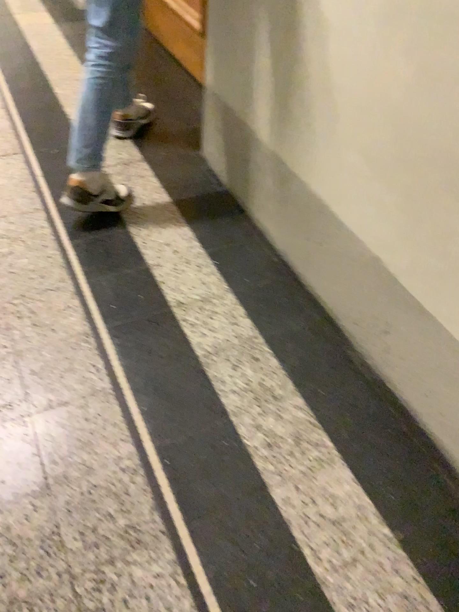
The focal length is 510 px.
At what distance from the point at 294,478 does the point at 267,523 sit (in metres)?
0.12

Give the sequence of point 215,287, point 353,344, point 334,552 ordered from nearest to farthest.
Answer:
point 334,552, point 353,344, point 215,287

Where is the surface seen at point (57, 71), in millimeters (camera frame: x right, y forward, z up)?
(-868, 2572, 1155)

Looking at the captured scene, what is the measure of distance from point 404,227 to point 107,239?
3.23 feet

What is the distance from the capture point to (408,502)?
1.15m

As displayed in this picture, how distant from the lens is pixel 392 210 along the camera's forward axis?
3.90ft

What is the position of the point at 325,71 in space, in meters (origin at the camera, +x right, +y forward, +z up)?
(0.25, 1.31, 0.59)

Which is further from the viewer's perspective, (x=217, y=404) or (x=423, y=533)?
(x=217, y=404)

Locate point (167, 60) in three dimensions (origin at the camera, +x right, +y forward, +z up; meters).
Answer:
(-0.32, 2.68, 1.26)

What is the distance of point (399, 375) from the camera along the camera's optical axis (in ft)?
4.41

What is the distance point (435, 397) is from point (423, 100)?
2.24 feet

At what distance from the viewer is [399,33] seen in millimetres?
1036

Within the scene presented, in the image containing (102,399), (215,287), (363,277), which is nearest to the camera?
(102,399)

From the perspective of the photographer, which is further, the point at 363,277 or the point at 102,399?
the point at 363,277

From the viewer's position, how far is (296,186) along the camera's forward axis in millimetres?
1591

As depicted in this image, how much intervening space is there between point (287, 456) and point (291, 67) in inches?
41.9

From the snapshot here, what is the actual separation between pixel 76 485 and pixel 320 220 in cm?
97

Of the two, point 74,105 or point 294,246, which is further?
point 74,105

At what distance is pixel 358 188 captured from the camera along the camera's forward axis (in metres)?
1.30

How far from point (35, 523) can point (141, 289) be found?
72 cm

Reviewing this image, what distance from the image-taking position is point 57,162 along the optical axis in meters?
2.03

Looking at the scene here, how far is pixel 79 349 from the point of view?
1.38 m

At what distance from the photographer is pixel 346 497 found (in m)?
1.15
